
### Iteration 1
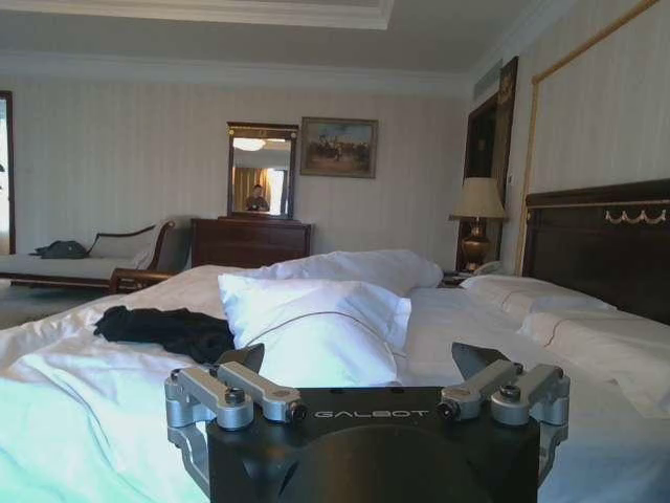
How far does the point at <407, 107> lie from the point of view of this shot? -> 406 cm
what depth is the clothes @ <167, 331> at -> 107 cm
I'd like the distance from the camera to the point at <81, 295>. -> 392 cm
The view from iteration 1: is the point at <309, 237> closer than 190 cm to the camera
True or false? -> False

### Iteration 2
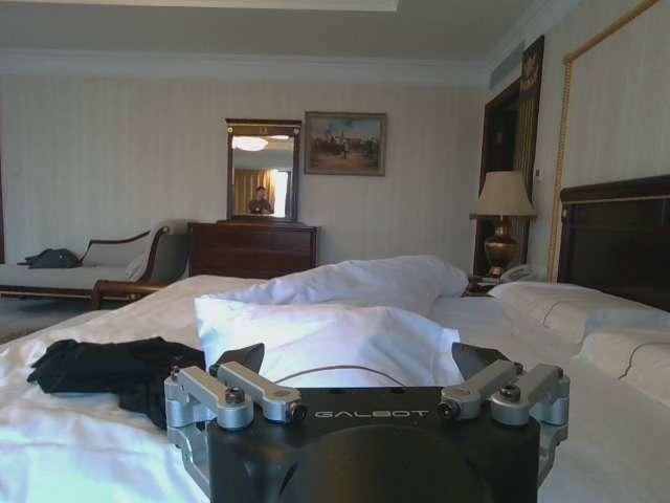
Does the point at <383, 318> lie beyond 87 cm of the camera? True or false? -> False
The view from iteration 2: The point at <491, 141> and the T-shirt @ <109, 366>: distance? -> 358 cm

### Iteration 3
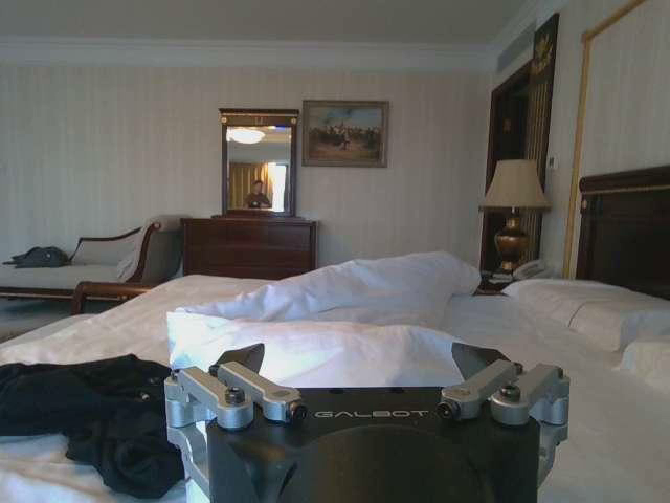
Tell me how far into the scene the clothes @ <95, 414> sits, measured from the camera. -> 63 cm

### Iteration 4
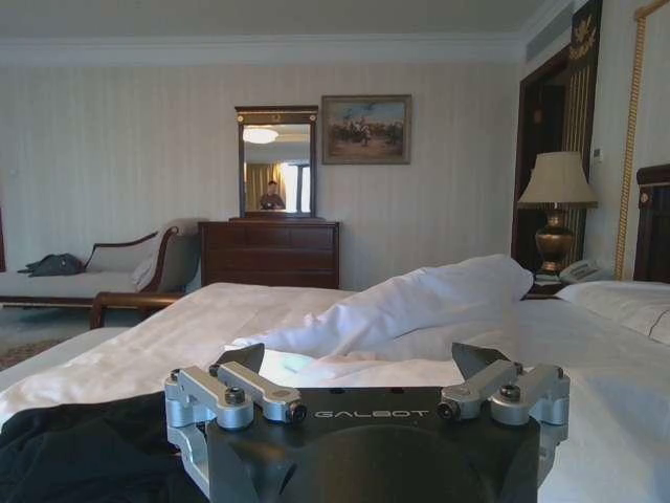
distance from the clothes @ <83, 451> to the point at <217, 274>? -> 284 cm
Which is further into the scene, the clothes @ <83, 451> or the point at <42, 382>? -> The point at <42, 382>
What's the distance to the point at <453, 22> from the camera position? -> 314 cm

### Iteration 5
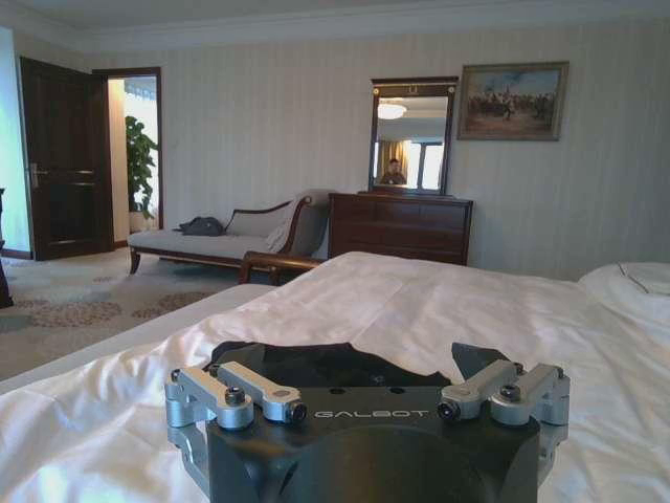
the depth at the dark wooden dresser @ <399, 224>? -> 317 cm

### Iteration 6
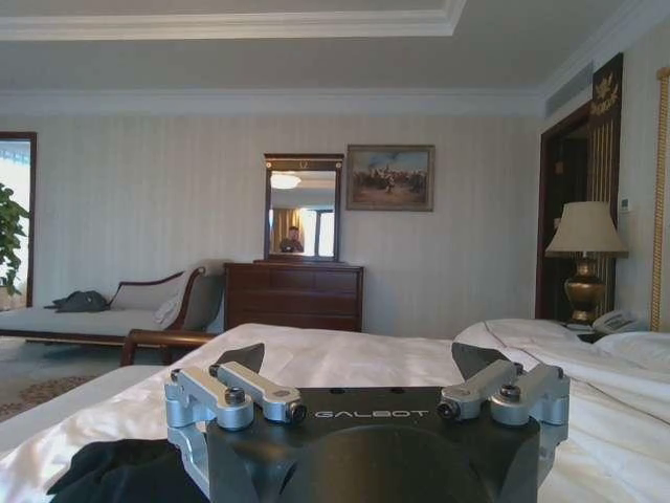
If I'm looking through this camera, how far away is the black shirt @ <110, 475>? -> 51 cm
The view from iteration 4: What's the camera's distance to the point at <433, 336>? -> 74 cm
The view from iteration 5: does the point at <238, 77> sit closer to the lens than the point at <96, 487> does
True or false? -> False
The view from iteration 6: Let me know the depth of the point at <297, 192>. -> 363 cm
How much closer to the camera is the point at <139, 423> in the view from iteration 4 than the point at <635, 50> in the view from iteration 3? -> 114 cm
